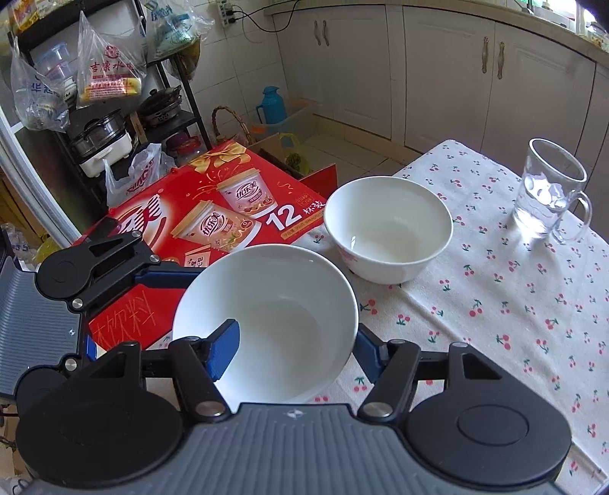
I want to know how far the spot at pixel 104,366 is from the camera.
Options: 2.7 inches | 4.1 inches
2.7 inches
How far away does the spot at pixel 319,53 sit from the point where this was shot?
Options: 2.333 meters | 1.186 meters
1.186 meters
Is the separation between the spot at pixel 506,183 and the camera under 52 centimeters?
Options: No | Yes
Yes
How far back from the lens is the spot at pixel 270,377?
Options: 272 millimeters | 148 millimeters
148 millimeters
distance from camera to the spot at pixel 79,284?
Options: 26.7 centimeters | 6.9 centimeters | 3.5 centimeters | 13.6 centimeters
13.6 centimeters
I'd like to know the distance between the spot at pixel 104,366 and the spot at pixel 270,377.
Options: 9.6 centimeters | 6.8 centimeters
9.6 centimeters
